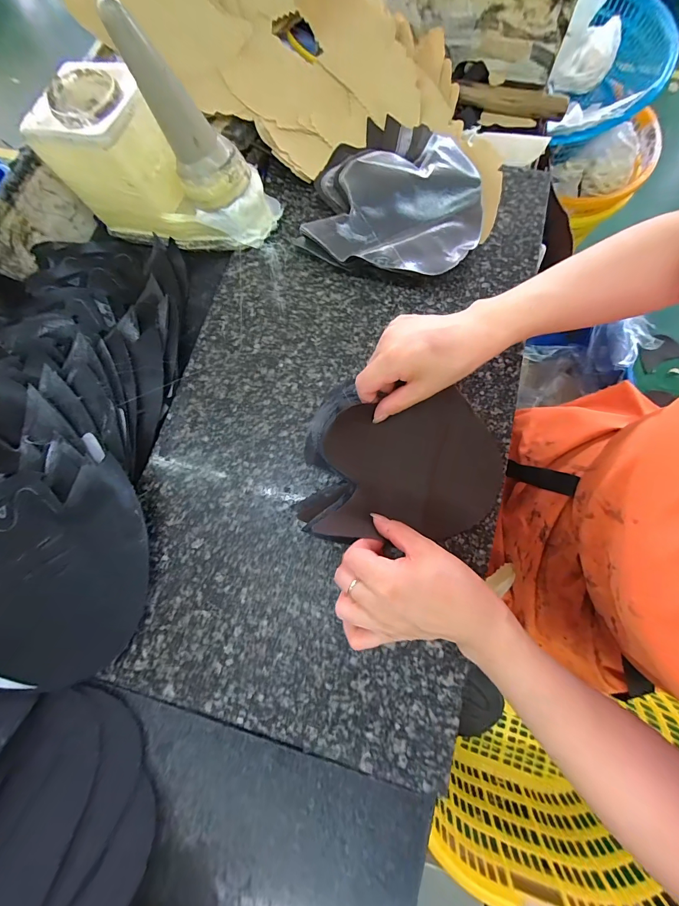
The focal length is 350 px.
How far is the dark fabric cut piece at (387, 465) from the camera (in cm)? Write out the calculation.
Endpoints: (305, 457), (503, 457)
Actual size: about 18.5 cm
Size in the image = 503 - 305 = 198 px
Distance = focal length * actual size / size in the image = 350 * 18.5 / 198 = 32.7 cm
